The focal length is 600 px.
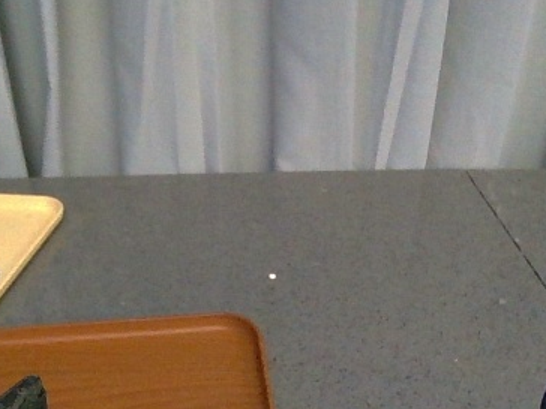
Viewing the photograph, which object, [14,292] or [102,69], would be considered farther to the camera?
[102,69]

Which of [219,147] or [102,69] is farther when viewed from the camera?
[219,147]

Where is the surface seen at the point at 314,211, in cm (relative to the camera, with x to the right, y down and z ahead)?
(4.4, 0.9, 65.2)

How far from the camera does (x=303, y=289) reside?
522mm

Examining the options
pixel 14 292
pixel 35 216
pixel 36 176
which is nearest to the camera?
pixel 14 292

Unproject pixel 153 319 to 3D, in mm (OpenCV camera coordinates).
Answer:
(-95, 92, 463)

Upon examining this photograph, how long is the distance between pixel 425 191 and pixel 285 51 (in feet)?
0.735

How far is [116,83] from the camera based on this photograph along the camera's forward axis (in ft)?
2.190

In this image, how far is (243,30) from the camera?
0.661 m

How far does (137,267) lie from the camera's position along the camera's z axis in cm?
55.0

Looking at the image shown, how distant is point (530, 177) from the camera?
738 mm

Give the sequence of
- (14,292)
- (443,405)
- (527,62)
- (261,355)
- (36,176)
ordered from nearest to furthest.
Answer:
(443,405) → (261,355) → (14,292) → (527,62) → (36,176)

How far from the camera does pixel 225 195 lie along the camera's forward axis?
2.252 ft

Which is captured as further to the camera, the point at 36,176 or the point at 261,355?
the point at 36,176

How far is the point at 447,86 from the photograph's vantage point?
0.679m

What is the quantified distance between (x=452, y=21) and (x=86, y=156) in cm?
43.6

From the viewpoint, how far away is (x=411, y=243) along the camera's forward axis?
0.596 metres

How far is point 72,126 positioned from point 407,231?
0.397 metres

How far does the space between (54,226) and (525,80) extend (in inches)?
21.11

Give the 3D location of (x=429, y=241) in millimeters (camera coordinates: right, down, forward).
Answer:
(155, 38, 599)

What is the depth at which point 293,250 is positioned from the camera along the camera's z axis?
58.1cm

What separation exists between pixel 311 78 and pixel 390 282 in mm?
244

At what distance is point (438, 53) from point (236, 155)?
0.827 ft
